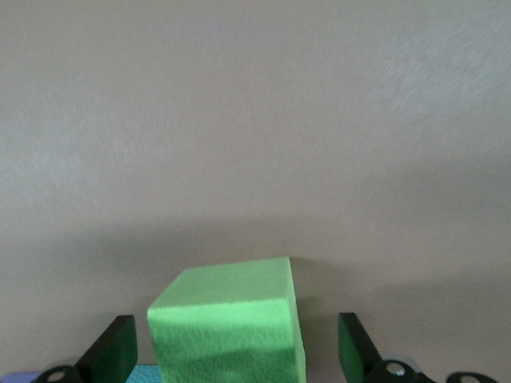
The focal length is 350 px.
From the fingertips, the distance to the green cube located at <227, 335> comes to 4 centimeters.
